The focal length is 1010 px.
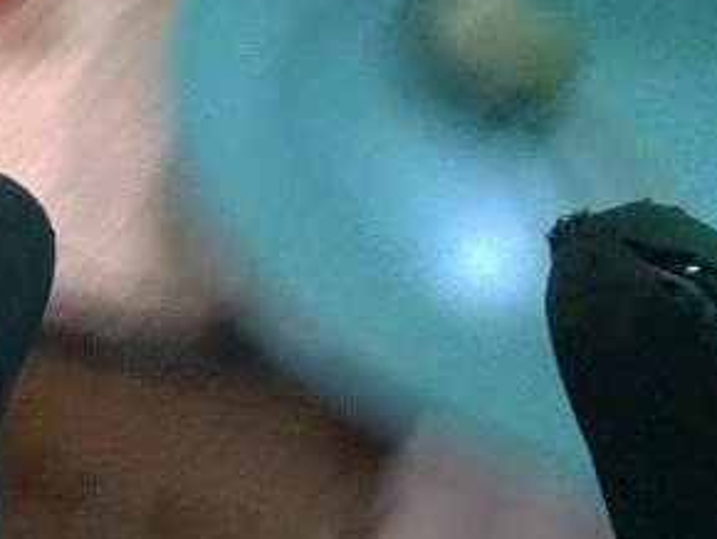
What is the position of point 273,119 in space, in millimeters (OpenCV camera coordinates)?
(-20, -35, 236)

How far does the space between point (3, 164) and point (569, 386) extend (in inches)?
7.40

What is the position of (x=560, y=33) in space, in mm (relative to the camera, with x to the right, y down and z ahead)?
(55, -65, 283)

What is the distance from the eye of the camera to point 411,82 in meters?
0.27

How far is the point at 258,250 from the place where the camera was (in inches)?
7.97

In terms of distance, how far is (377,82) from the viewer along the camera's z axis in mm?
262

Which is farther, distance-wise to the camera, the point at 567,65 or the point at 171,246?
the point at 567,65

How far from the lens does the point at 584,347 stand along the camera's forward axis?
3.74 inches

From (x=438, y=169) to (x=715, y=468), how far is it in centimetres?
17.7

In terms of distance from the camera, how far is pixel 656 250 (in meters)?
0.09

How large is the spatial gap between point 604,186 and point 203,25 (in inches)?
4.10

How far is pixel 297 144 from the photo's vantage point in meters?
0.24

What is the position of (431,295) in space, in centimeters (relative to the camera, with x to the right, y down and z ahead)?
(1.5, 0.5, 22.2)

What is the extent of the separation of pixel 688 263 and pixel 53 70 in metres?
0.23

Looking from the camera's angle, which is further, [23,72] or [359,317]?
[23,72]

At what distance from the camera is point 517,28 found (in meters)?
0.28

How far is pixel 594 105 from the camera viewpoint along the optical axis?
0.886 ft

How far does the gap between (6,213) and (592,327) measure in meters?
0.05

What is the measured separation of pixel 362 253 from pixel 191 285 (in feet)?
0.12

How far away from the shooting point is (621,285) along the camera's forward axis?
0.09 metres
